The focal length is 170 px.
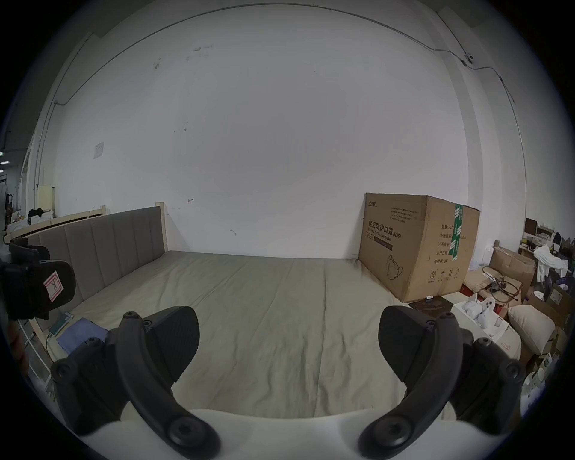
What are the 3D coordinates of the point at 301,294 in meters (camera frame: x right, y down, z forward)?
(0.064, 0.289, 0.726)

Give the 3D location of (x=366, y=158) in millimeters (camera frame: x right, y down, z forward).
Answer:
(567, -513, 1064)

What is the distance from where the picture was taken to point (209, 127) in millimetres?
988

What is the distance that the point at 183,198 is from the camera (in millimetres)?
1091

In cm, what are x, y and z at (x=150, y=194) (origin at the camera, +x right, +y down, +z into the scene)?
(-110.8, -29.0, 106.9)

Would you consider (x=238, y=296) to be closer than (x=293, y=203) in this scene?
Yes

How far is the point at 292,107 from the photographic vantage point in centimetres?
97.6

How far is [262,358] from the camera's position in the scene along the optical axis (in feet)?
1.254

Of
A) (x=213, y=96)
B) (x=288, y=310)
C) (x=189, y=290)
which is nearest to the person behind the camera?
(x=288, y=310)

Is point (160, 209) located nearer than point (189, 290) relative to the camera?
No

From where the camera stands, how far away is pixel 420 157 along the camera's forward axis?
1.046 meters

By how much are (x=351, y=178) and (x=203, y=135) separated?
110.0 cm

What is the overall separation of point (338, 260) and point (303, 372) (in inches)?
34.71

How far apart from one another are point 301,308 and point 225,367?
368 millimetres

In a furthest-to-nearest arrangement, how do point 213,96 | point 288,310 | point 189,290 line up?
point 213,96, point 189,290, point 288,310

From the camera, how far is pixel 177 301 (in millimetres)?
567

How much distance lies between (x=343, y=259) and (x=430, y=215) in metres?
0.718

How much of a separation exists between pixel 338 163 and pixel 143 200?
157.4cm

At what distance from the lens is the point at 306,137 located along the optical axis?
1029 mm

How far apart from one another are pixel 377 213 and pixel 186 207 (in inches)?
51.82

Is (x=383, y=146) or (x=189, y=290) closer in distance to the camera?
(x=189, y=290)

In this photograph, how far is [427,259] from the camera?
585 millimetres

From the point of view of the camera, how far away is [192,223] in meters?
1.134
